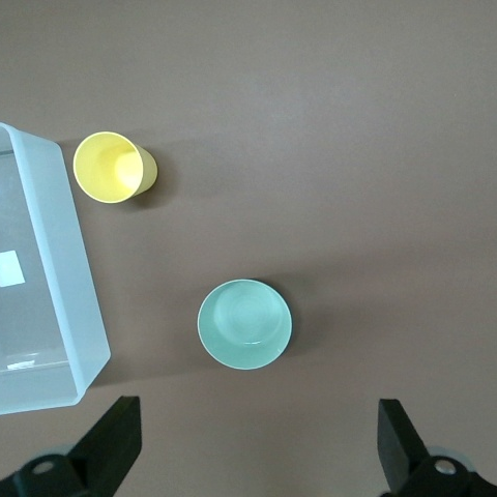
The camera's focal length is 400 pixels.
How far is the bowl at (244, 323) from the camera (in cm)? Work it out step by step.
Real size ~ 12.4 cm
Edges: (211, 291), (278, 358)
Size in the image = sqrt((278 - 211)**2 + (358 - 291)**2) = 95 px
Depth = focal length * real size / size in the image = 400 * 12.4 / 95 = 52.2 cm
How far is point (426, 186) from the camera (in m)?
0.516
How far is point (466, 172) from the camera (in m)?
0.512
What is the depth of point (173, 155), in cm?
51.1
